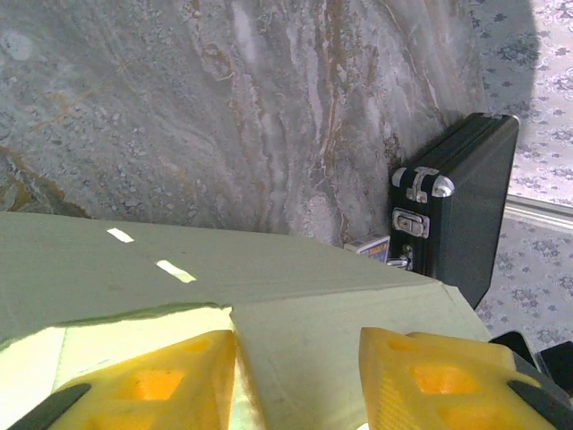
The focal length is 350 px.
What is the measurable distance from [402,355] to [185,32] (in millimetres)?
186

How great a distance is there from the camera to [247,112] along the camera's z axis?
0.742 feet

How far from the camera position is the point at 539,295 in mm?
705

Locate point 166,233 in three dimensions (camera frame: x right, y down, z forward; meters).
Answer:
(-0.064, 0.009, 0.179)

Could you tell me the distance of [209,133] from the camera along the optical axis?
0.212 meters

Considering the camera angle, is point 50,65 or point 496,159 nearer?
point 50,65

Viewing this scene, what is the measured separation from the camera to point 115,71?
16.6 centimetres

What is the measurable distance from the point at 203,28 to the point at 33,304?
165 mm

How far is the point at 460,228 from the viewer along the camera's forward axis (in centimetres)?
38.6

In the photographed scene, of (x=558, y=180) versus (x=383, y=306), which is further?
(x=558, y=180)

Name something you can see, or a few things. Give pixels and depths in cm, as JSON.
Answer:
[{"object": "black case", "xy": [466, 206], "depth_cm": 37.7}]

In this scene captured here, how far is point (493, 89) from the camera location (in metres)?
0.529

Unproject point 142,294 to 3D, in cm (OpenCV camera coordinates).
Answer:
(-4.1, 2.2, 9.6)

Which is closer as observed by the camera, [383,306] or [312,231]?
[383,306]

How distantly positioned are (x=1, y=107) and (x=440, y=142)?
1.309ft

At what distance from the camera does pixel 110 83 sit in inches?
6.56

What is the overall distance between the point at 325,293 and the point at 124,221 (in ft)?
0.408

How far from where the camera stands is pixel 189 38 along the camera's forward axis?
0.612 ft
